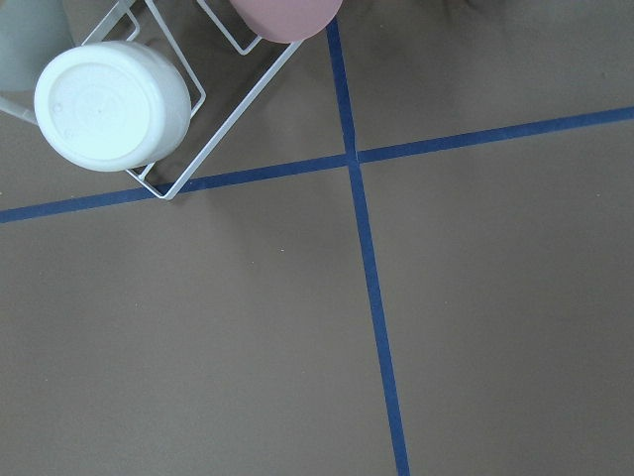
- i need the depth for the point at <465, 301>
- ~368 mm.
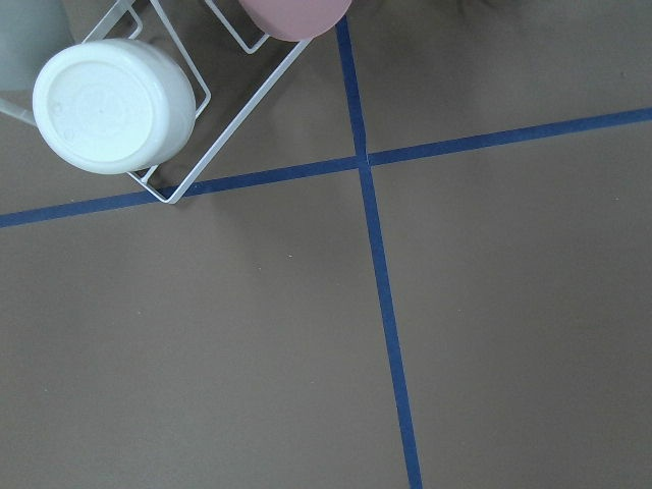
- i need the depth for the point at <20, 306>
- ~376 mm.
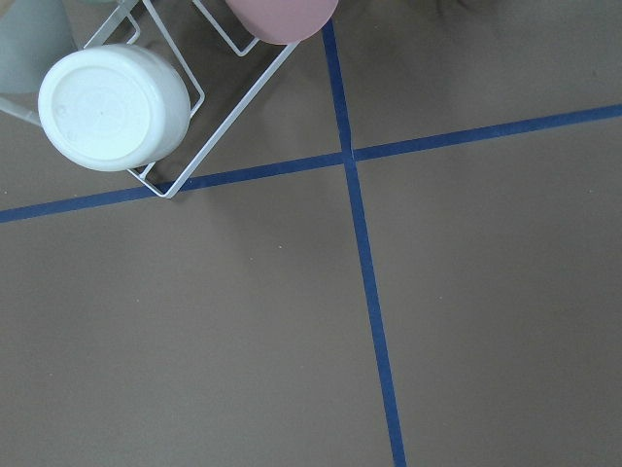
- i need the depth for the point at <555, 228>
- ~364 mm.
